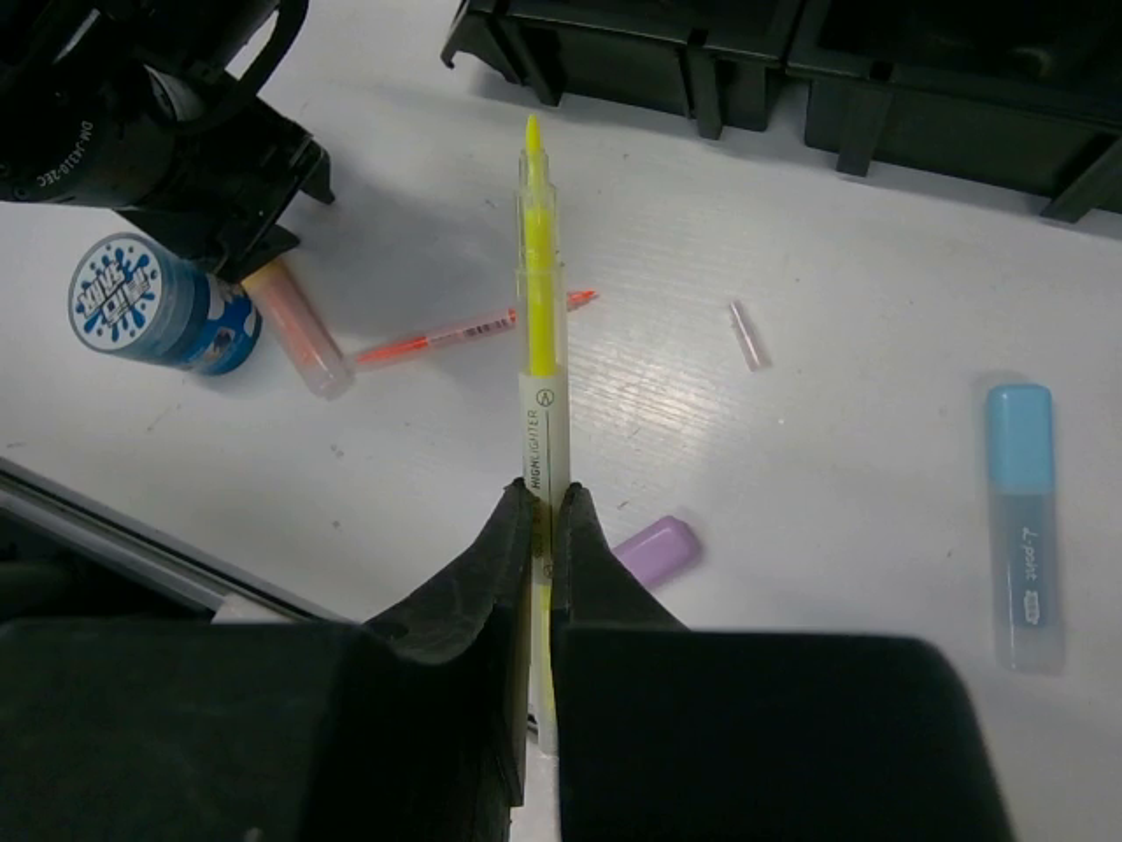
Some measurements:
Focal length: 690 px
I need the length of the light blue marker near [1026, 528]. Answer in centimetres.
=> About 11.9 centimetres, I think.
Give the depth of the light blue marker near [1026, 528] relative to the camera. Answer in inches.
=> 10.9 inches, roughly.
